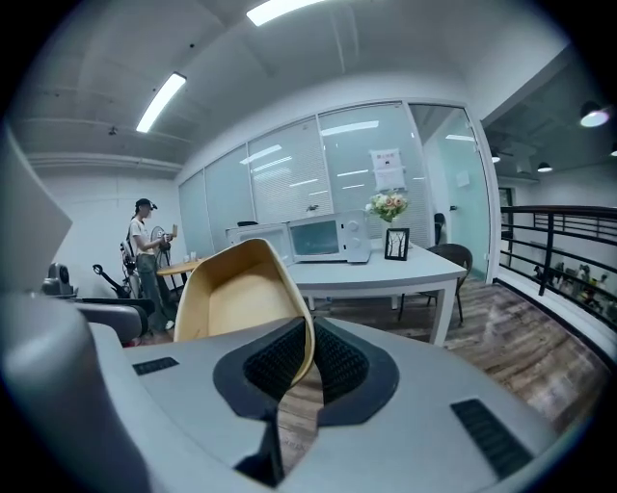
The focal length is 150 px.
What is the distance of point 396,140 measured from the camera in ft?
4.252

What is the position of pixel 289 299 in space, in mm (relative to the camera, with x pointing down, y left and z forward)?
(58, 21, 149)

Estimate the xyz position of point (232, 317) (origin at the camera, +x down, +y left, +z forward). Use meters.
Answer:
(0.082, 0.088, 0.146)

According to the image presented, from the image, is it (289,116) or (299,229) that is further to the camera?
(289,116)

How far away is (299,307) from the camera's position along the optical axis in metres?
0.113

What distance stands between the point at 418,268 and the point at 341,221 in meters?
0.399

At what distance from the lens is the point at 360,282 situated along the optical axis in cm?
49.0

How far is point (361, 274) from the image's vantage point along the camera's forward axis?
21.40 inches

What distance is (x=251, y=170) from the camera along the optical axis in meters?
1.882

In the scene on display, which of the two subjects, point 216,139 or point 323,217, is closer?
point 323,217

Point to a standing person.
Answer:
(147,252)

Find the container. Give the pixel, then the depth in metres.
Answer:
(237, 295), 0.162 metres

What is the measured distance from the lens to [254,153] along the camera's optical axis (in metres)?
1.825

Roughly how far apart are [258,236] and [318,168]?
4.373 feet

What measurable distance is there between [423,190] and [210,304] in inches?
76.42

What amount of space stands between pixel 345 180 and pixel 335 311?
149.0 centimetres

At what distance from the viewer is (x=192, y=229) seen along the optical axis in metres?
2.500

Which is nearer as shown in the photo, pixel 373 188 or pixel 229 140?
pixel 373 188

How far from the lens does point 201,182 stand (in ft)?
7.292
